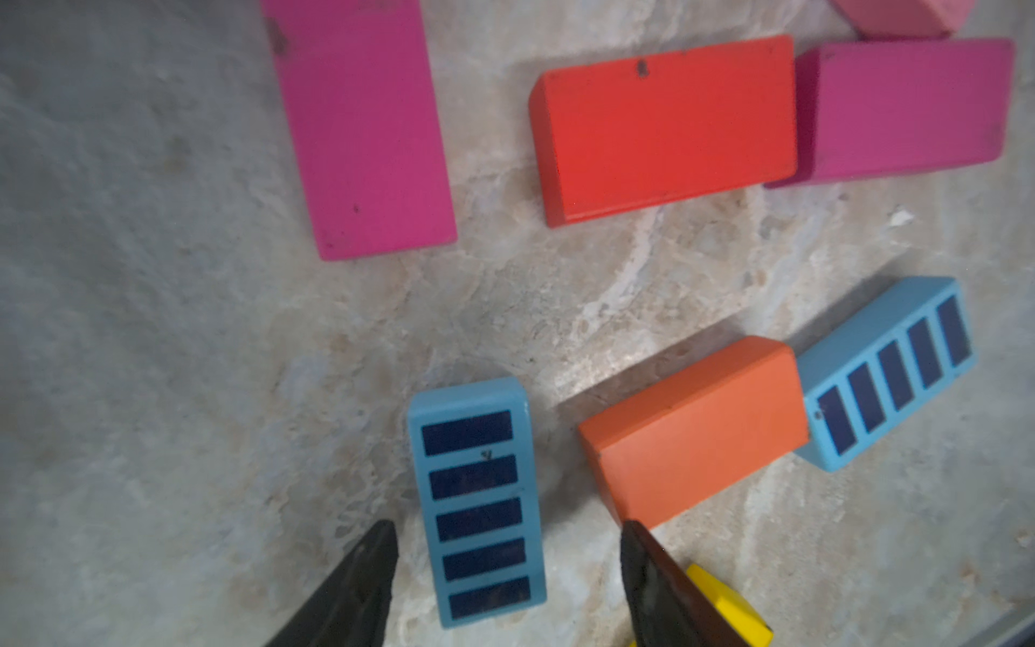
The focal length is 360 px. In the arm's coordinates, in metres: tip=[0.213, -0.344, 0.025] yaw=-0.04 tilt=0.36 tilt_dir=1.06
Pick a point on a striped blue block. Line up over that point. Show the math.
Striped blue block: at (476, 499)
Where the gripper would land: (510, 534)
Error right in the picture ≈ -0.010 m
Error up in the picture ≈ 0.013 m
Picture right, in the arm's axes = (cos(yaw), sin(yaw)) = (cos(-0.04), sin(-0.04)) = (0.999, -0.040)
Picture up, in the arm's axes = (-sin(yaw), cos(yaw)) = (0.040, 0.999)
Move = error right * picture right + error up * picture up = -0.010 * (0.999, -0.040) + 0.013 * (0.040, 0.999) = (-0.009, 0.013) m
Goal = tip + move = (0.213, -0.344) + (-0.009, 0.013) = (0.204, -0.331) m
Distance to move = sqrt((-0.009)^2 + 0.013^2) = 0.016 m
Lined up before the move (within 0.02 m)? 0.016 < 0.02, so yes
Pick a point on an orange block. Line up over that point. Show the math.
Orange block: at (694, 432)
Where the gripper would land: (510, 534)
Error right in the picture ≈ 0.049 m
Error up in the picture ≈ 0.024 m
Picture right, in the arm's axes = (cos(yaw), sin(yaw)) = (cos(-0.04), sin(-0.04)) = (0.999, -0.040)
Picture up, in the arm's axes = (-sin(yaw), cos(yaw)) = (0.040, 0.999)
Move = error right * picture right + error up * picture up = 0.049 * (0.999, -0.040) + 0.024 * (0.040, 0.999) = (0.050, 0.022) m
Goal = tip + move = (0.213, -0.344) + (0.050, 0.022) = (0.263, -0.322) m
Distance to move = sqrt(0.050^2 + 0.022^2) = 0.055 m
Lined up before the move (within 0.02 m)? 0.055 >= 0.02, so no
